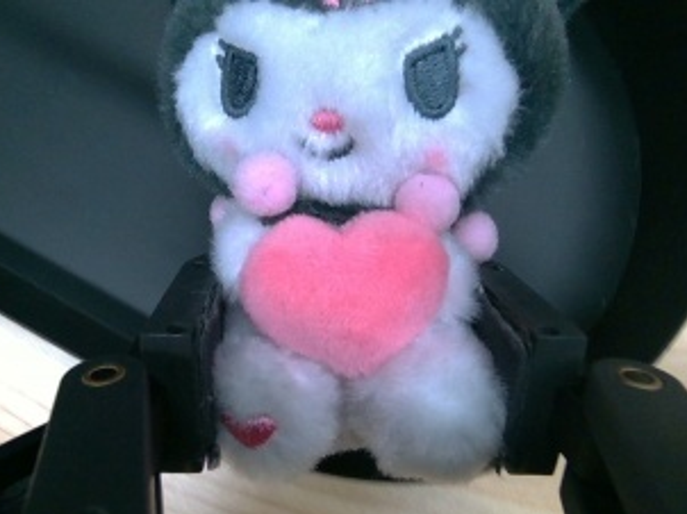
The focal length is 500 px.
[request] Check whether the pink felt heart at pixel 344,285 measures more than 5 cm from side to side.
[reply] No.
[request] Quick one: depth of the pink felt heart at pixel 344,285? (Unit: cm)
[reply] The distance from the camera to the pink felt heart at pixel 344,285 is 6.3 cm.
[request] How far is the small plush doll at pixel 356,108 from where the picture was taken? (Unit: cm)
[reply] The small plush doll at pixel 356,108 sits 6.8 cm from the camera.
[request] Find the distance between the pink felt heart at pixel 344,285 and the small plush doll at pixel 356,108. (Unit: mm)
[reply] The straight-line distance between the pink felt heart at pixel 344,285 and the small plush doll at pixel 356,108 is 25 mm.
